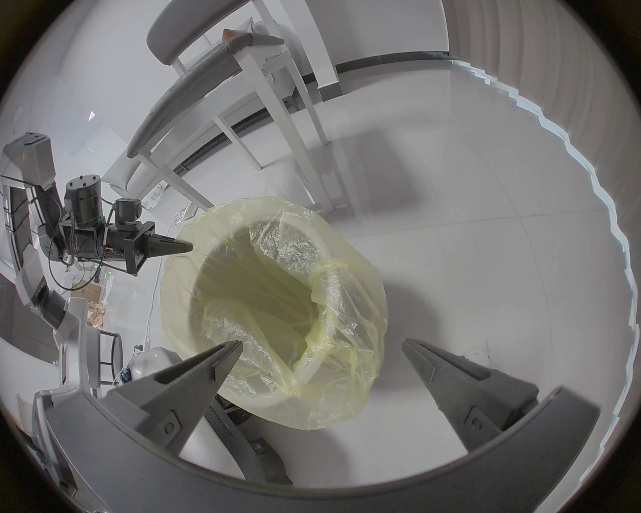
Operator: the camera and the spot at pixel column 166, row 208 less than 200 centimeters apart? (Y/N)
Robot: Y
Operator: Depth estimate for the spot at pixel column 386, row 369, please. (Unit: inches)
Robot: 11.6
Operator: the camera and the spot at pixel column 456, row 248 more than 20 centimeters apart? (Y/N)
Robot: Y
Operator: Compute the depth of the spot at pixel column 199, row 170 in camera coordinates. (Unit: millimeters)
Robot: 1169
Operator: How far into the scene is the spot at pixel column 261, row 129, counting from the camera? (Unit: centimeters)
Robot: 100.0
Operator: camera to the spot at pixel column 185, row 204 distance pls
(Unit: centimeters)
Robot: 98.7
